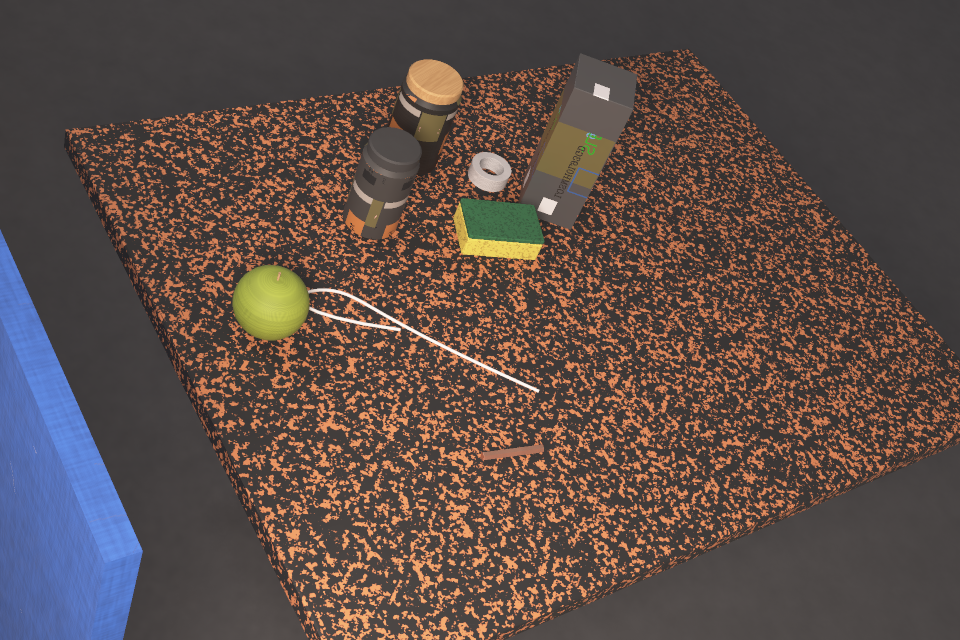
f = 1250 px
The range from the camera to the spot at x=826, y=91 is 3.2 meters.
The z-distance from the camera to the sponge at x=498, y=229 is 1.5 meters.
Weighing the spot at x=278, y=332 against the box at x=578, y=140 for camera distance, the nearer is the spot at x=278, y=332.
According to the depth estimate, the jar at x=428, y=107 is 1.4 meters from the camera.
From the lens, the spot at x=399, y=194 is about 1.4 meters away.
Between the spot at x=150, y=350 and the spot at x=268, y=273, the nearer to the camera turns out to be the spot at x=268, y=273.
